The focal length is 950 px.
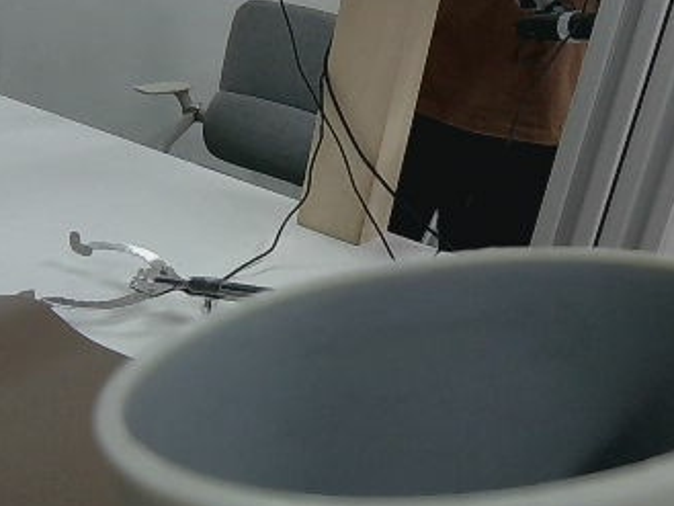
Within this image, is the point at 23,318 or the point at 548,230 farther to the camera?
the point at 23,318

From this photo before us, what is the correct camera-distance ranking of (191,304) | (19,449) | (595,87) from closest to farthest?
(595,87)
(19,449)
(191,304)

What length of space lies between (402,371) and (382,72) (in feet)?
3.396

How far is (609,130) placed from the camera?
17.17 inches

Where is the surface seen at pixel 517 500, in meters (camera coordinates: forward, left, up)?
(0.088, -0.017, -0.023)

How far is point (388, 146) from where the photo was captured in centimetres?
120.7

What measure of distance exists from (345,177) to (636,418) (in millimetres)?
1065

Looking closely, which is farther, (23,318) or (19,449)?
(23,318)

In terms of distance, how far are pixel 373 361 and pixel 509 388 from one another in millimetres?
24

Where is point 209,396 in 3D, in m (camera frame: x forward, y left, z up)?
(0.145, 0.019, -0.022)

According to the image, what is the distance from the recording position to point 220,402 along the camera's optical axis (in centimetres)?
14.7

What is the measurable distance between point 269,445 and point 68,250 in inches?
35.58

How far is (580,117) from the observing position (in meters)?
0.441

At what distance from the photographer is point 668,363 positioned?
0.146m

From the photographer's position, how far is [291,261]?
1.119m

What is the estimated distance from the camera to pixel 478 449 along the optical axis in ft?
0.541

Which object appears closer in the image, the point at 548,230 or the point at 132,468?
the point at 132,468

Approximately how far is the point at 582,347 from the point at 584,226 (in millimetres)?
309

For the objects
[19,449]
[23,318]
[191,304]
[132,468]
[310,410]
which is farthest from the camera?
[191,304]

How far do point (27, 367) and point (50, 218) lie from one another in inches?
20.50

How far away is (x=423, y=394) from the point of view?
162mm

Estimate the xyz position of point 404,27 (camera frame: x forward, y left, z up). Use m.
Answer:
(1.143, -0.082, 0.274)

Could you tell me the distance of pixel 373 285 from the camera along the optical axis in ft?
0.515
